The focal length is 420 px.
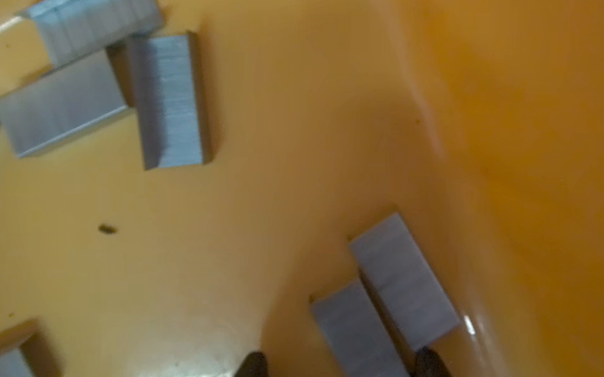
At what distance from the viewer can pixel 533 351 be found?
3.68 inches

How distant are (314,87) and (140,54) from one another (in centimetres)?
3.7

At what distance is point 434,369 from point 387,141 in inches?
1.74

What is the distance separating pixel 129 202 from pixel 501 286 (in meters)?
0.085

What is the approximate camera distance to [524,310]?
0.092 metres

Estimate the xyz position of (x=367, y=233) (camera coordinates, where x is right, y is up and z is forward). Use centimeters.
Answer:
(1.4, -0.9, 9.0)

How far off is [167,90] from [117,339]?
56 millimetres

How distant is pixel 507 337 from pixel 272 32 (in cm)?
8.1

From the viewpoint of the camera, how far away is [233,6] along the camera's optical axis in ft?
0.290

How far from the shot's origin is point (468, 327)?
0.095m

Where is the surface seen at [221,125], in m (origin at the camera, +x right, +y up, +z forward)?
(-0.017, 0.013, 0.094)

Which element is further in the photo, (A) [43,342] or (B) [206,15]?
(A) [43,342]

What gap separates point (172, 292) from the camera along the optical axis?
4.07 inches

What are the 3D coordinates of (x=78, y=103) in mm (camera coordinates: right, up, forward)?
(-46, 17, 92)

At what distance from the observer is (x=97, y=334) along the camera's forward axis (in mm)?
108

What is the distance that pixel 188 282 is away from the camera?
10.2 cm

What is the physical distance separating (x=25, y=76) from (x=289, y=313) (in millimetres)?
77

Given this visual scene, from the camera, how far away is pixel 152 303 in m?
0.105

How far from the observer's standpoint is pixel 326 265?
0.318 feet
